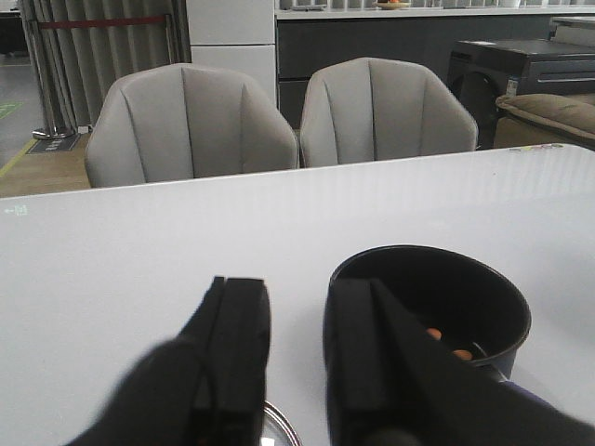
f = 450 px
> What's the camera depth reading for point [465, 147]?
About 1189 millimetres.
> How far is point [239, 81] from me, looking through this camera?
About 1143 millimetres.
> Straight-line distance, point [500, 282] to point [465, 147]?
About 832 millimetres.
> What's the distance from my viewpoint to point [90, 334]?
About 493 millimetres.
> Please determine whether point [215, 153] is closer to the camera than point [392, 416]. True or false?
False.
> Estimate the camera's range to point [95, 200].
About 797 millimetres.
> i need the depth for point [500, 282]
About 424 millimetres.
